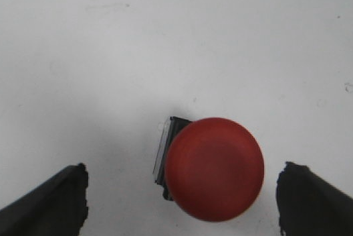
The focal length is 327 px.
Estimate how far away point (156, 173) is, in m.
0.189
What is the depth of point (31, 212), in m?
0.081
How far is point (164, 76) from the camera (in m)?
0.199
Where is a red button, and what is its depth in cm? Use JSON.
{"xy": [214, 168], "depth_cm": 12.4}
